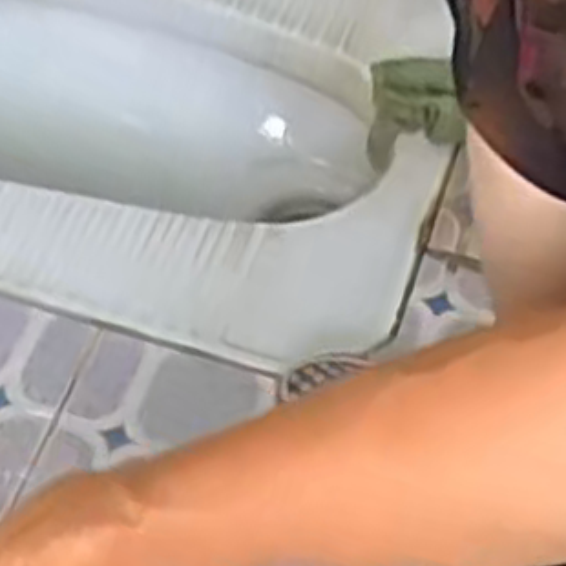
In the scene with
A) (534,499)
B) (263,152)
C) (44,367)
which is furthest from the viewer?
(263,152)

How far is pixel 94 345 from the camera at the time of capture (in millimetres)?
758

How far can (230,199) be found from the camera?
1017 mm

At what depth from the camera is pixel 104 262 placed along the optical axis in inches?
31.45

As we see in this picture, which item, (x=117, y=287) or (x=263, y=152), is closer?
(x=117, y=287)

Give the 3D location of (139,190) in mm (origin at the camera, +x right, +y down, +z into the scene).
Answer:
(-114, -73, 1019)

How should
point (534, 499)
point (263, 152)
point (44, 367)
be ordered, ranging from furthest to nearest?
point (263, 152)
point (44, 367)
point (534, 499)

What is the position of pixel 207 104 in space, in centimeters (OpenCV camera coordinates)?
(-5.7, -13.1, 96.3)

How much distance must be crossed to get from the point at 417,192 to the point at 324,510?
0.46 metres

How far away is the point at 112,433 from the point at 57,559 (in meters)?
0.34

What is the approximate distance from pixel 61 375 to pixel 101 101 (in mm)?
297

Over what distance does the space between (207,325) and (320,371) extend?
0.309 feet

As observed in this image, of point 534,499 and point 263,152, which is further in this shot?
point 263,152

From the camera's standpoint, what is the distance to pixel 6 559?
39.1cm

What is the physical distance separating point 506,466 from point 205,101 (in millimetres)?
636

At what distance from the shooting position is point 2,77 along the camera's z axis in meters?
0.97

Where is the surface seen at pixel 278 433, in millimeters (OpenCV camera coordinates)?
(-1, 46, 389)

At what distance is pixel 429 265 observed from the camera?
0.79 m

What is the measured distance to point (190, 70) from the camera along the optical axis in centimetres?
96.4

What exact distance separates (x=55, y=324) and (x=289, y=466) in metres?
0.41

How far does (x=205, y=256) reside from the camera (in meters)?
0.80

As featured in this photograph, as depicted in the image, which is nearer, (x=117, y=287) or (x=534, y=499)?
(x=534, y=499)

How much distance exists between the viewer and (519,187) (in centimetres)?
45.3
